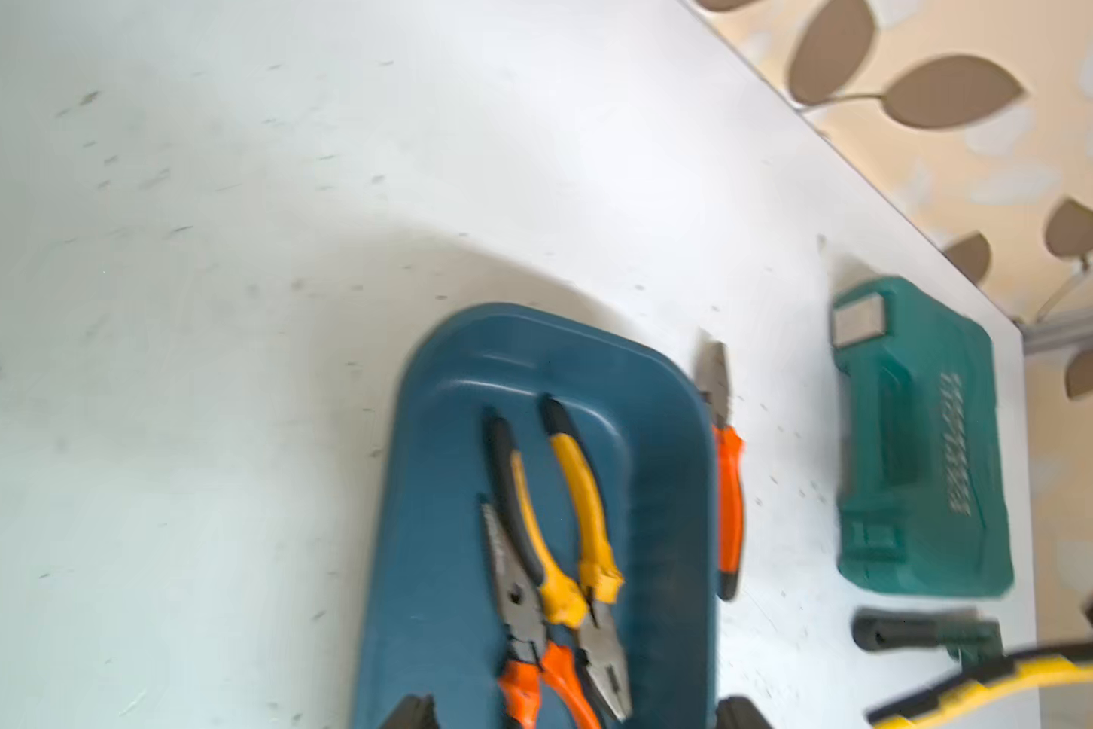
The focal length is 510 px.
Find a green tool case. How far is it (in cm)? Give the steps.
Pixel: (920, 456)
Edges: (919, 289), (926, 595)
Size in the image = √((926 - 919)² + (595 - 289)²) = 306 px
Physical size ≈ 23.4 cm
Distance = focal length · physical size / size in the image = 510 · 23.4 / 306 = 39.0 cm
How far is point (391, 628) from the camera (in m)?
0.23
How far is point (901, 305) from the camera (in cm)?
41.0
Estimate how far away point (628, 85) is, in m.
0.36
